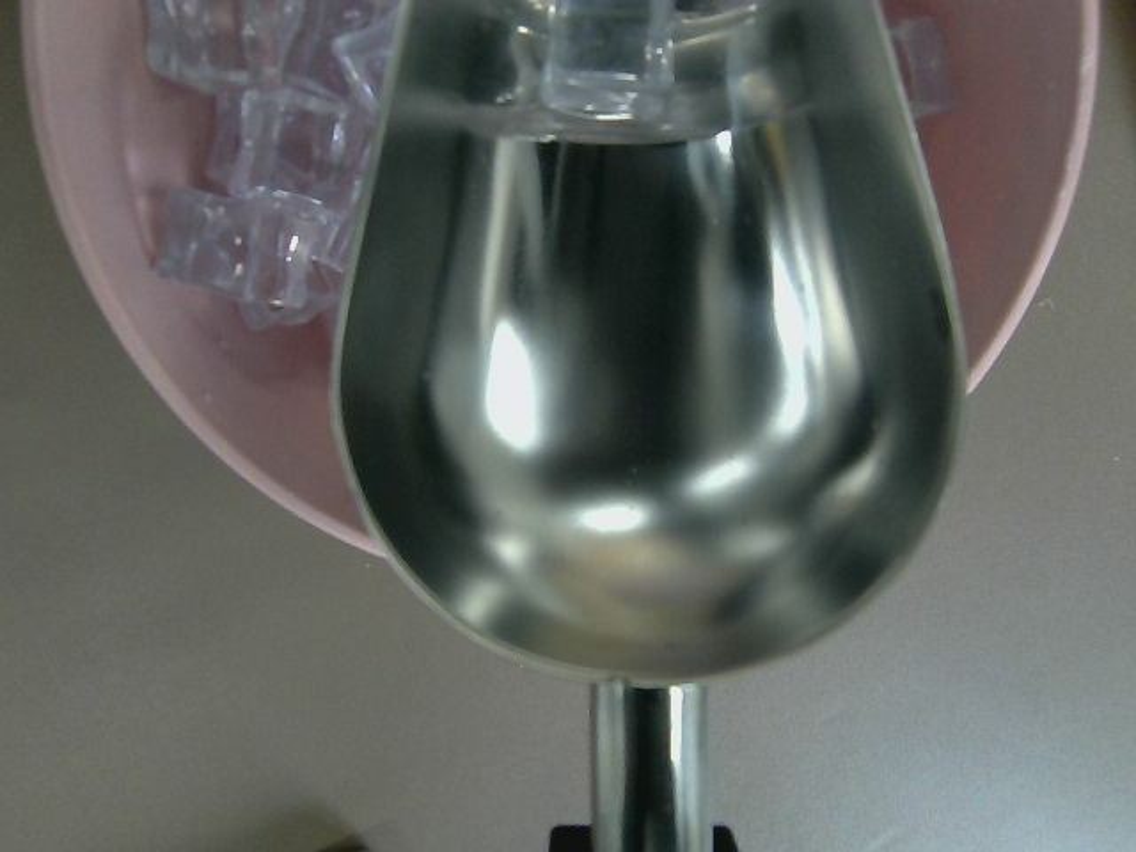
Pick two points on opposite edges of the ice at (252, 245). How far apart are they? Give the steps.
Actual size: about 2.3 cm
Opposite edges: (241, 304), (262, 196)
Size in the image = sqrt((262 - 241)^2 + (304 - 196)^2) = 110 px
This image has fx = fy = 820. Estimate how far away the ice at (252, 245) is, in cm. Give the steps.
Depth = focal length * actual size / size in the image = 820 * 2.3 / 110 = 17.1 cm
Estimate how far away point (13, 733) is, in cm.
27.5
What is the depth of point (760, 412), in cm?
14.0
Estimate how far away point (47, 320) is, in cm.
24.3
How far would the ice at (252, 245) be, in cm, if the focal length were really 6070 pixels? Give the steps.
Depth = focal length * actual size / size in the image = 6070 * 2.3 / 110 = 126.9 cm
